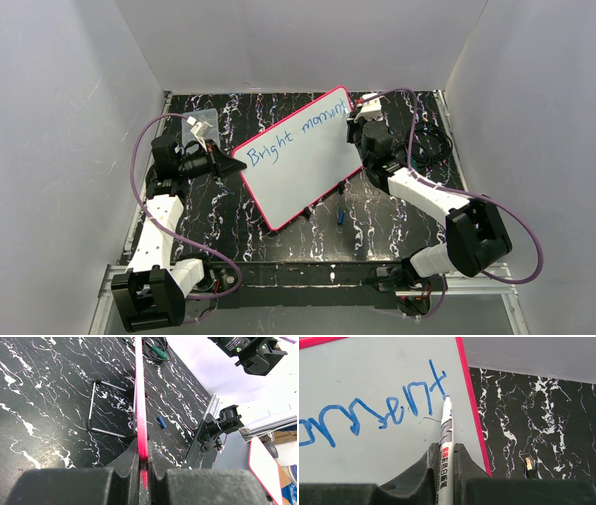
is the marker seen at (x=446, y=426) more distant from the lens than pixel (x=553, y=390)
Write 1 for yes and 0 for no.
0

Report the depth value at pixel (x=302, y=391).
Somewhere near 14.7 cm.

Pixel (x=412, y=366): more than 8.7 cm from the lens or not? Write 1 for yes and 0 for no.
1

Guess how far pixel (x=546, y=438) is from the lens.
I'd estimate 39.5 cm.

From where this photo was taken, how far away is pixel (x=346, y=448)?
Its depth is about 16.6 cm.

